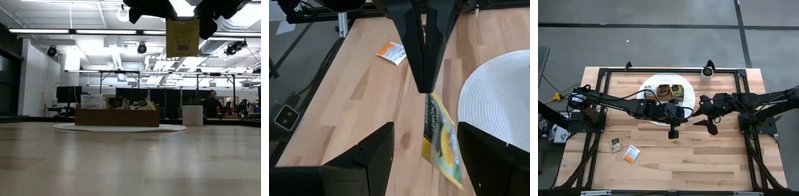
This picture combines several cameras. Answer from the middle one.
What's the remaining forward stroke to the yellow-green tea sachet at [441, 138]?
0.013 m

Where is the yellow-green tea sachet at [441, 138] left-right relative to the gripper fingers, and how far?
right: 0.011 m

